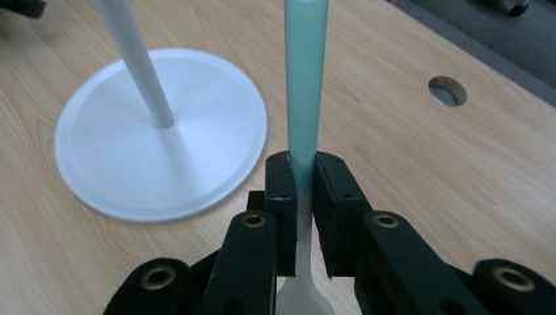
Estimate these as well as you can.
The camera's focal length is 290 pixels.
How far is point (137, 255) from the handle seen at (304, 79)? Measure in cm. Digits only.
22.9
Find which of the handle seen at (304, 79) and point (104, 205) lies farther from the camera.
point (104, 205)
Does the camera see point (514, 160) from a shorter distance than point (137, 255)? Answer yes or no.
no
